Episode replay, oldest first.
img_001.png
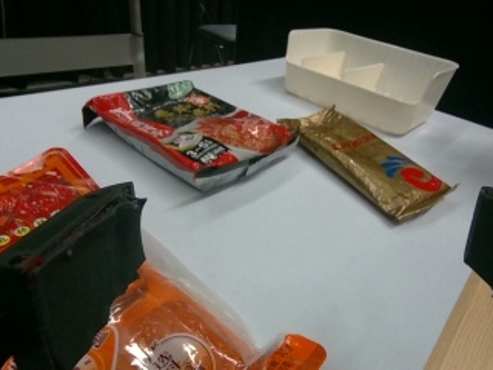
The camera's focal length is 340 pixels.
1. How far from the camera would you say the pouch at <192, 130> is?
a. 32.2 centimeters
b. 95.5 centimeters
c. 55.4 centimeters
a.
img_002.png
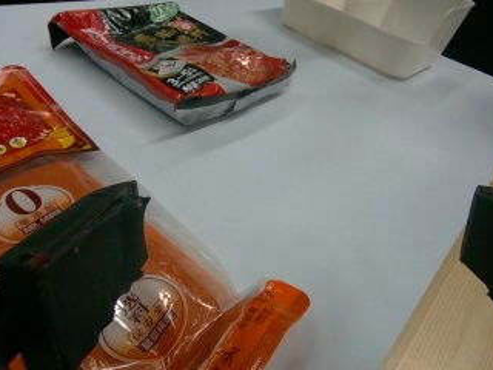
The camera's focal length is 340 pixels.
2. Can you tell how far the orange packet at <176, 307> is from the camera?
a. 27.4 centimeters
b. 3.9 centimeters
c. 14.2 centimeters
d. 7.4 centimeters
c.
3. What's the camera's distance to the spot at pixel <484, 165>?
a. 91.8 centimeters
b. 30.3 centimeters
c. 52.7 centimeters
b.
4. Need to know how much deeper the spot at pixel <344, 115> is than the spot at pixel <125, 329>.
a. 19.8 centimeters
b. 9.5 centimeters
a.
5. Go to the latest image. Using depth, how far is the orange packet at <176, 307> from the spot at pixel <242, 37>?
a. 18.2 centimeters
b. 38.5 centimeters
b.
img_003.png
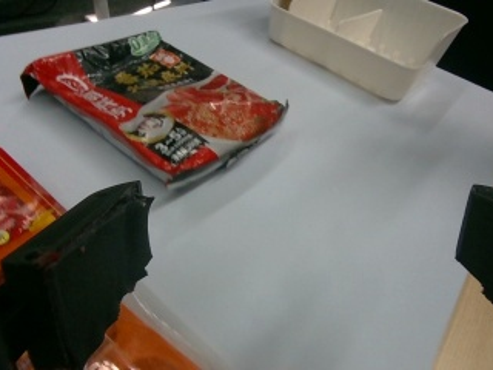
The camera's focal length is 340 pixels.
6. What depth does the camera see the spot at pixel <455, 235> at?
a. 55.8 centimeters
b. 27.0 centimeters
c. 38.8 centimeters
b.
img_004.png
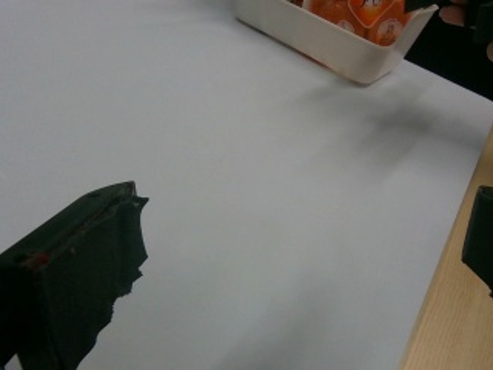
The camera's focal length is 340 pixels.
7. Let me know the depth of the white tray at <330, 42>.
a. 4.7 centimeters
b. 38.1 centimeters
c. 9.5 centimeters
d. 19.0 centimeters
b.
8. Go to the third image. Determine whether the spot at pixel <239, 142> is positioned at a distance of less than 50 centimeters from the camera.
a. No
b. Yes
b.
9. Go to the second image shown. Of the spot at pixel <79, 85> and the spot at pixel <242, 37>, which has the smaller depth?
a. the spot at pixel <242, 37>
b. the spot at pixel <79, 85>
b.
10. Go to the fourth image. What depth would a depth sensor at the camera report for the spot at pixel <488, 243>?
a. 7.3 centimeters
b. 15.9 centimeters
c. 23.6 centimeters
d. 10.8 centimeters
a.
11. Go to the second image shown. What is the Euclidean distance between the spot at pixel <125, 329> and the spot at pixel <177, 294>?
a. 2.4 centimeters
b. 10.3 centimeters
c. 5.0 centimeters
a.
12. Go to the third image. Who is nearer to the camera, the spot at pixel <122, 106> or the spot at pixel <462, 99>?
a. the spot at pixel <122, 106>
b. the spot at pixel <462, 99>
a.
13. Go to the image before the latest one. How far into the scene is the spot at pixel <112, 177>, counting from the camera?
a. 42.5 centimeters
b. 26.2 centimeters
b.
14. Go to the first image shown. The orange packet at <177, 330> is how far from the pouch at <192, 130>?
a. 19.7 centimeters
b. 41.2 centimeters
a.
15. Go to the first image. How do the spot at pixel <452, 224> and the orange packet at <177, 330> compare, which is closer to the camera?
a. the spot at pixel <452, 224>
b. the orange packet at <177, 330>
b.
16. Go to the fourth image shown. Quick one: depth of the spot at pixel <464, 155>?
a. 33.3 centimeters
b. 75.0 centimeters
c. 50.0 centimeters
a.
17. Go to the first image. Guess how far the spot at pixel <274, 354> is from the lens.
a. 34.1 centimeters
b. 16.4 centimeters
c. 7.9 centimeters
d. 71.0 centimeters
b.
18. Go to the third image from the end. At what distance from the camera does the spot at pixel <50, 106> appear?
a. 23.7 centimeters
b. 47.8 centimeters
a.
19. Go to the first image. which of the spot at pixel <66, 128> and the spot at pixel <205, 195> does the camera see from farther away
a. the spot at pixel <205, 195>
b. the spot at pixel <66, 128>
b.
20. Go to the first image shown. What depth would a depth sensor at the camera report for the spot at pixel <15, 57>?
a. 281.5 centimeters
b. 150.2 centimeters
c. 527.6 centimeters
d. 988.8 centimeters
b.
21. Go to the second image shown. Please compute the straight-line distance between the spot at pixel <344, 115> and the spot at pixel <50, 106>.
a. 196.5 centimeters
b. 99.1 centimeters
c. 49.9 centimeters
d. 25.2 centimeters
d.
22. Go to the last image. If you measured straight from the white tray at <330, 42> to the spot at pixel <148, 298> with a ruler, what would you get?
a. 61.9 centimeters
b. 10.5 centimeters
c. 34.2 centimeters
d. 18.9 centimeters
c.
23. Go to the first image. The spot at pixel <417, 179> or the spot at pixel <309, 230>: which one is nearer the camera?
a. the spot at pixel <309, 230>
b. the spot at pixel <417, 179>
a.
